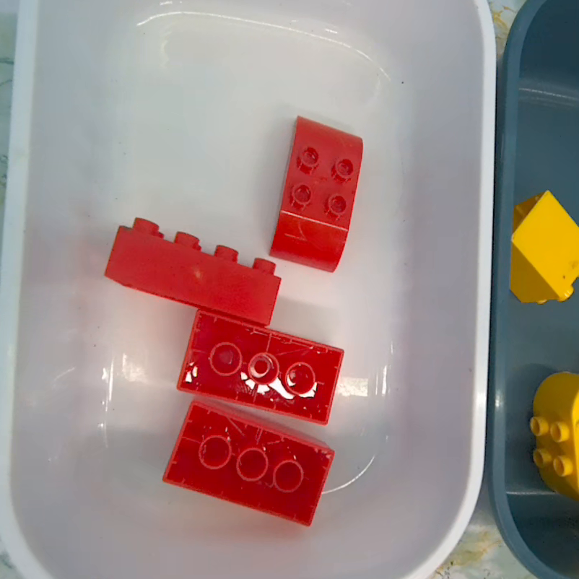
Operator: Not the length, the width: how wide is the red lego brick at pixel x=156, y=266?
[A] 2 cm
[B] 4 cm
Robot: A
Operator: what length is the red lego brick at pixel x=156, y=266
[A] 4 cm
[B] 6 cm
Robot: B
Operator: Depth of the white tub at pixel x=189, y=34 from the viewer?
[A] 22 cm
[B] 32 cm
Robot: A
